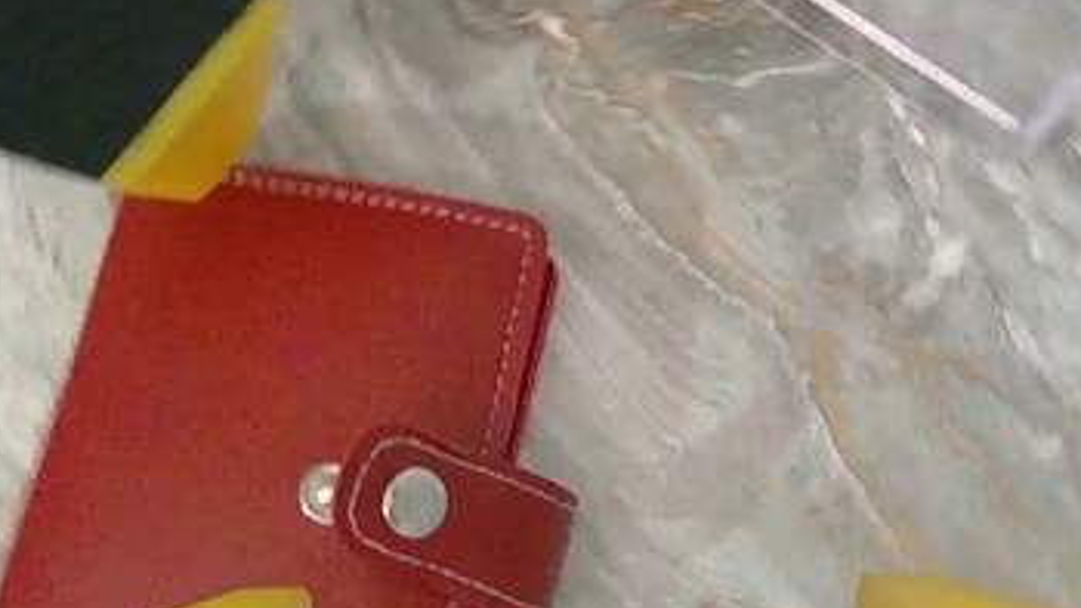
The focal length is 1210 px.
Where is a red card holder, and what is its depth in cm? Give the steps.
Location: (298, 390)
Opposite edges: (52, 429), (551, 590)
Apparent span = √((551 − 52)² + (590 − 429)²) = 524 px
Actual span ≈ 8.5 cm
Distance = focal length × actual span ÷ apparent span = 1210 × 8.5 ÷ 524 = 19.6 cm
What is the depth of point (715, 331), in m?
0.21
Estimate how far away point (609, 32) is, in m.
0.23
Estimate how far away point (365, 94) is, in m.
0.23
